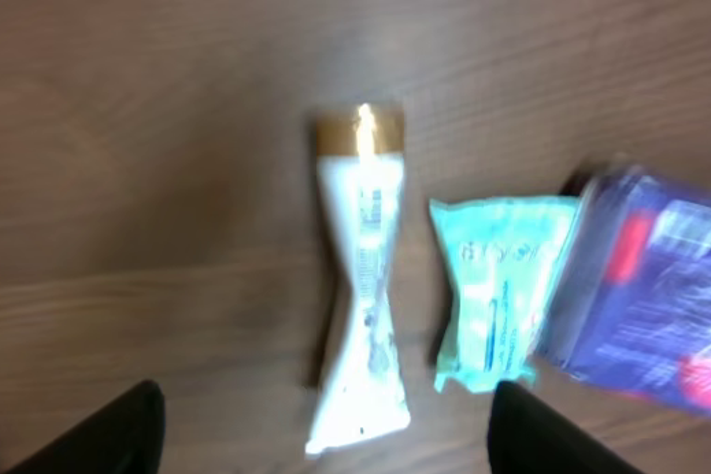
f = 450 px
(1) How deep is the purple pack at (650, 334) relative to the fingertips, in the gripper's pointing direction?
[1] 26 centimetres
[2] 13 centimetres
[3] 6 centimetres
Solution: 2
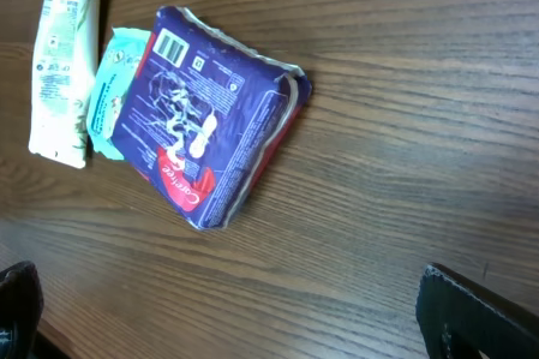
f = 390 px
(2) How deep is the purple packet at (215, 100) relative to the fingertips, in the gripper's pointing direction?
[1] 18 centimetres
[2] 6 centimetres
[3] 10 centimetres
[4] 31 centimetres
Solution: 1
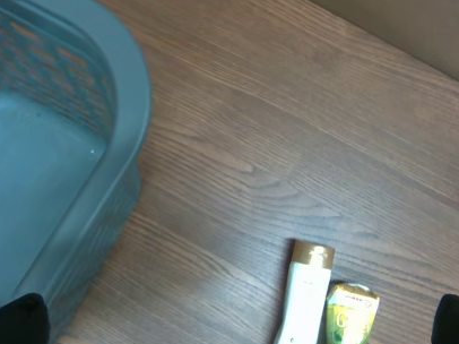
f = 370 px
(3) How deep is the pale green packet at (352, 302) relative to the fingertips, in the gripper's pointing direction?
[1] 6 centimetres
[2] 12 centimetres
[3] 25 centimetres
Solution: 3
